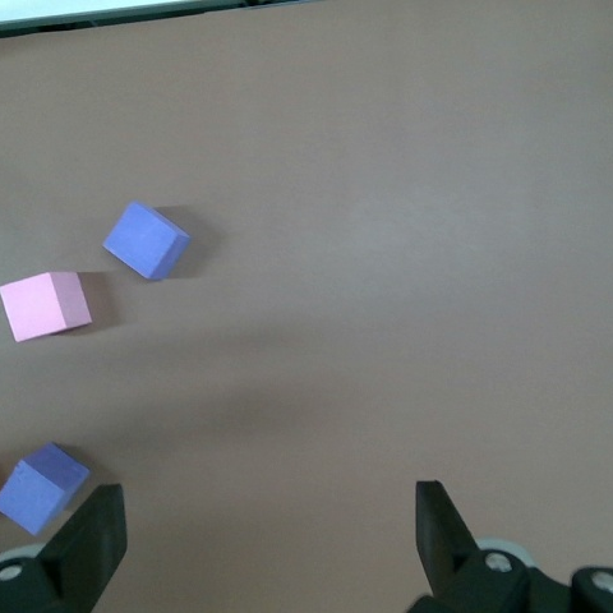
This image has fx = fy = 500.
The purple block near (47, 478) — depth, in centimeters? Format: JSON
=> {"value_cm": 53.6}
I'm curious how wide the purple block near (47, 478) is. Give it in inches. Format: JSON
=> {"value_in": 2.7}
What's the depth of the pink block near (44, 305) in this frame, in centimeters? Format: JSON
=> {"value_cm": 51.8}
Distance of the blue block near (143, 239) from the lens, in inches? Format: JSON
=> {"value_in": 20.1}
